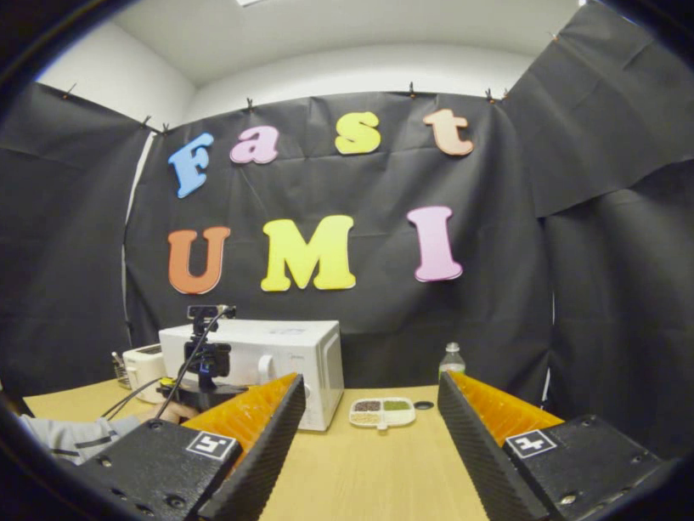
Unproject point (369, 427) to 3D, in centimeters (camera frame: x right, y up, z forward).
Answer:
(4.5, -42.1, 50.2)

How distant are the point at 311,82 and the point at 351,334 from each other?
1396mm

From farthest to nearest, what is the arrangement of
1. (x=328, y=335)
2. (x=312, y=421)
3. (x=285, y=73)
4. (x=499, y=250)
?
(x=285, y=73)
(x=499, y=250)
(x=328, y=335)
(x=312, y=421)

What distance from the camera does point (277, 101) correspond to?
105.9 cm

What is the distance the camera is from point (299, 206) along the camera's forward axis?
3.060 ft

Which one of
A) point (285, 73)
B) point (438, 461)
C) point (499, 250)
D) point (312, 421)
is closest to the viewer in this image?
point (438, 461)

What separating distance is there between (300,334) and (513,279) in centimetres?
68.3

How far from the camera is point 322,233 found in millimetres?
903

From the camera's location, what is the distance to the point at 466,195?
0.822 meters

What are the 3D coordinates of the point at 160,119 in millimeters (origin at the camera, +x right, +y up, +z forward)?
(-1208, 1039, 1212)

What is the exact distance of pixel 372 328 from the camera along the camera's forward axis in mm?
810

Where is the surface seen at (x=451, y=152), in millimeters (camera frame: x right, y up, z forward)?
(372, 448, 866)

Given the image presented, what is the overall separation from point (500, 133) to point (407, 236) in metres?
0.646

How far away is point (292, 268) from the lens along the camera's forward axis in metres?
0.903

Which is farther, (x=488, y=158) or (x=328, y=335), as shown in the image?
(x=488, y=158)

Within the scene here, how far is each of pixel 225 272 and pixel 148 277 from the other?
1.362 ft

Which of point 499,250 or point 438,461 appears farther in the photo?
point 499,250

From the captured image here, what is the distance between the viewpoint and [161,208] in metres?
0.998

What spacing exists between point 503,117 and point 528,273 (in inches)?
29.39

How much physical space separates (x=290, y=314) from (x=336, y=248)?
0.952 feet

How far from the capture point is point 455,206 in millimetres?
828

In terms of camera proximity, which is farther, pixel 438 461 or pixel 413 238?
pixel 413 238

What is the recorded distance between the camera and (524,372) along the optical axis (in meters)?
0.716
